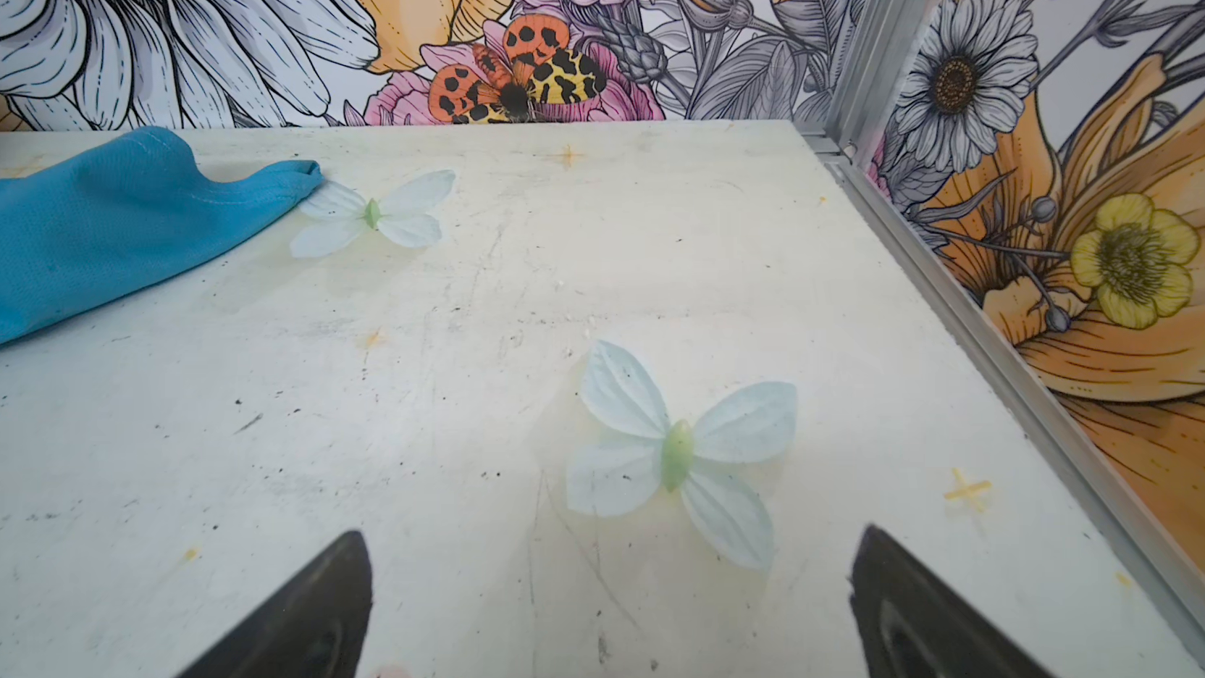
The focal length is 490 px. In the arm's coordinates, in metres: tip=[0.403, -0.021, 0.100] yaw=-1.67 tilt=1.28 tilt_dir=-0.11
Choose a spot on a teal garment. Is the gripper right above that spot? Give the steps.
Teal garment: pixel (43, 245)
Spot straight below the gripper: (597, 668)
Offset right in the picture ≈ -0.258 m
Offset up in the picture ≈ 0.141 m
Picture right, in the arm's axes = (cos(yaw), sin(yaw)) = (cos(-1.67), sin(-1.67)) = (-0.099, -0.995)
Picture up, in the arm's axes = (-sin(yaw), cos(yaw)) = (0.995, -0.099)
Move = offset right × picture right + offset up × picture up = -0.258 × (-0.099, -0.995) + 0.141 × (0.995, -0.099) = (0.166, 0.243) m
New position = tip + move = (0.403, -0.021) + (0.166, 0.243) = (0.569, 0.222) m
Length of the move = √(0.166² + 0.243²) = 0.294 m
Lined up (within 0.02 m)? 0.294 ≥ 0.02, so no
